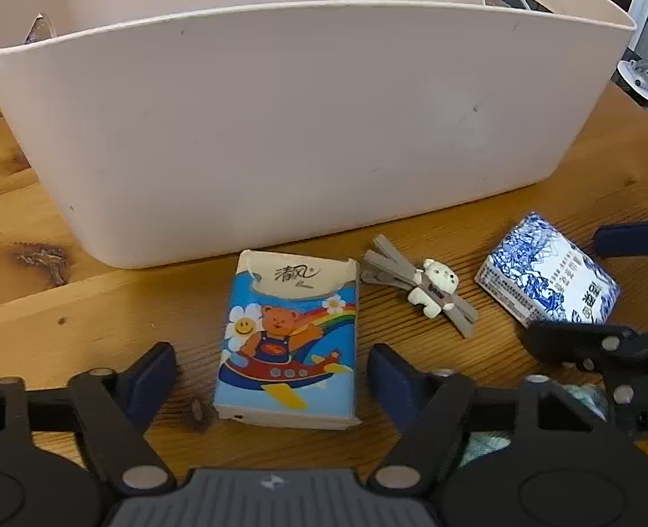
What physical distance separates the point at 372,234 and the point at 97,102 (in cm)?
13.9

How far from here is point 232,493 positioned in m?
0.06

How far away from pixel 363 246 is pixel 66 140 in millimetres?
136

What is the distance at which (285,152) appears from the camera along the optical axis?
0.446 ft

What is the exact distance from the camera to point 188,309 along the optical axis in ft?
0.57

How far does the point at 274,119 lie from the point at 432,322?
0.362 feet

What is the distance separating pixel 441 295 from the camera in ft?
0.57

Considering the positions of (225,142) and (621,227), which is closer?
(225,142)

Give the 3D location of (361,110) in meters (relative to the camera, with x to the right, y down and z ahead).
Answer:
(0.013, -0.048, 0.130)

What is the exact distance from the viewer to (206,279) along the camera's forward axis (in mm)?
183

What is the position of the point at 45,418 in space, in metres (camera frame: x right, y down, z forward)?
(-0.063, 0.037, 0.079)

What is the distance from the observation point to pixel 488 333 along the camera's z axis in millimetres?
182

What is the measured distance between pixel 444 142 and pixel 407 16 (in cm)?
6.5

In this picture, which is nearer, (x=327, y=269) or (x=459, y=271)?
(x=327, y=269)

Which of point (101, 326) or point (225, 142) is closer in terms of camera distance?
point (225, 142)

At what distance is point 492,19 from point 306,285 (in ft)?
0.37

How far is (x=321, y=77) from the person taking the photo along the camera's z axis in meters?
0.11

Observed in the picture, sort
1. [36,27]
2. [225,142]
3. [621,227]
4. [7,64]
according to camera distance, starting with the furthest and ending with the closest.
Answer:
[621,227], [36,27], [225,142], [7,64]

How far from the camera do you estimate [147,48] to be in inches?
3.45

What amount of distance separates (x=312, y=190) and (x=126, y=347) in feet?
0.32

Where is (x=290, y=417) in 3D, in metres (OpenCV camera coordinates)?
(-0.010, 0.050, 0.135)

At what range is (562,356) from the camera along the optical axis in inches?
6.25

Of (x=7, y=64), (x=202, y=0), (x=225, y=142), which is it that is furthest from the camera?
(x=202, y=0)
